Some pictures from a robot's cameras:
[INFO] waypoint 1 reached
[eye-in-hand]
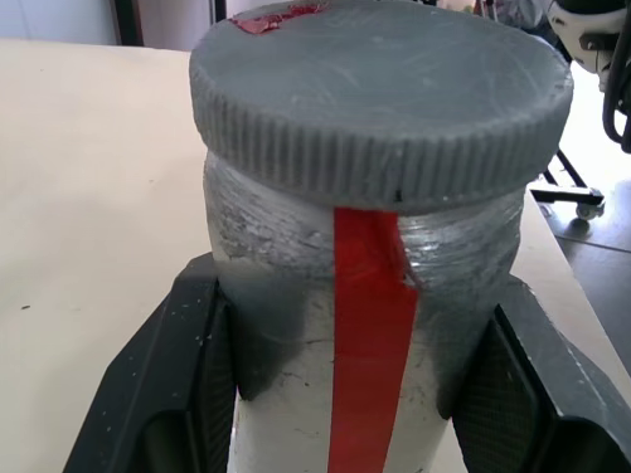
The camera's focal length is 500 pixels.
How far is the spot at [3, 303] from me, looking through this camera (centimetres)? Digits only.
29.4

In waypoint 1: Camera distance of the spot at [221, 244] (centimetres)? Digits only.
6.7

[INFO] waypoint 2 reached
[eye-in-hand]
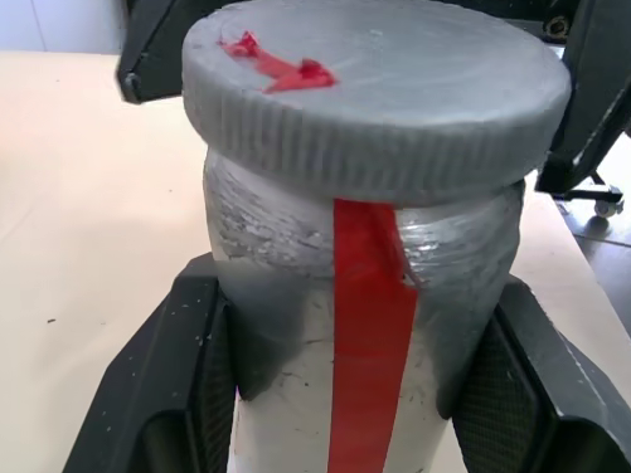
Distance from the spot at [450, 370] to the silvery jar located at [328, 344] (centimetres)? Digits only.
2.0

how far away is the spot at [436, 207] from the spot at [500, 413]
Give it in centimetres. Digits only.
3.2

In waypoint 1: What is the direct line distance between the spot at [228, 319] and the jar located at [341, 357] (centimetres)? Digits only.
1.8

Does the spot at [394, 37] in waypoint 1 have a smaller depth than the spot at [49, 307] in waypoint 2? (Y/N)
Y

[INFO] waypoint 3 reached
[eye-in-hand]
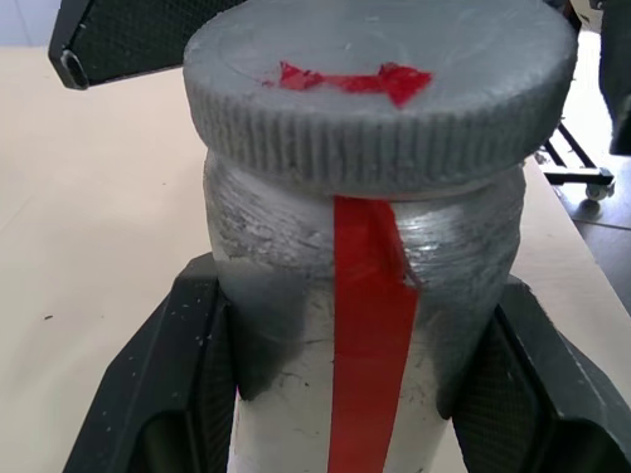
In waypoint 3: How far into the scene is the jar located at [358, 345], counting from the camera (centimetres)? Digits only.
6.2

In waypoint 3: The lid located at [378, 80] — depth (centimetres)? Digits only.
5.4

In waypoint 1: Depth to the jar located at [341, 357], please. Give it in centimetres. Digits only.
6.4

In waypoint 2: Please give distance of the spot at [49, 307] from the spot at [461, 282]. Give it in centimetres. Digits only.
31.0

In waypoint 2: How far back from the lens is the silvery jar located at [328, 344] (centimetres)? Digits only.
6.4

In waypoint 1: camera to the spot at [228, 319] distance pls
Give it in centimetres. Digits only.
7.3

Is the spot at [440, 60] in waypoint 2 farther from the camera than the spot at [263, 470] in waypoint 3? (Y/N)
N

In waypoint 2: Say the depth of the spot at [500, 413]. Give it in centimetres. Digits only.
6.8

